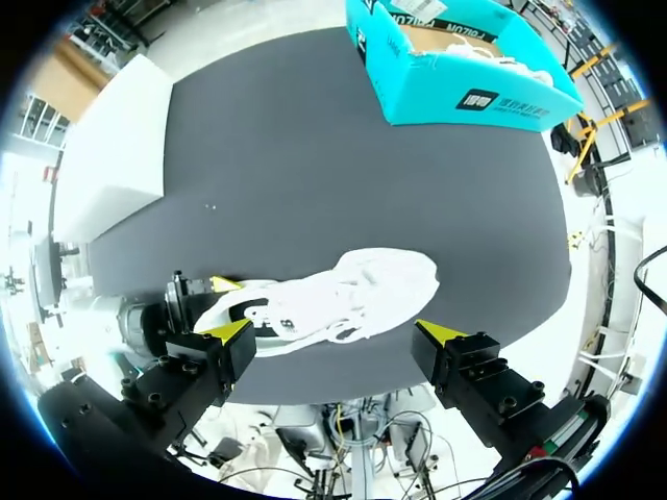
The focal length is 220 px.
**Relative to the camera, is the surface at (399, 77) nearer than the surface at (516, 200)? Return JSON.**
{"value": true}

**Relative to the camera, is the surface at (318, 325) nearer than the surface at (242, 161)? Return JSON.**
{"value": true}

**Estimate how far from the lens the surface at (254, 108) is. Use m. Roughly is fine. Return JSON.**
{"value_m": 0.30}

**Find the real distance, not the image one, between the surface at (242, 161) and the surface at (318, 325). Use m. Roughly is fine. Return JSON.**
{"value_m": 0.26}

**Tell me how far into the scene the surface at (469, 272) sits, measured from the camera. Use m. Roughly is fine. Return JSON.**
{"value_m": 0.29}

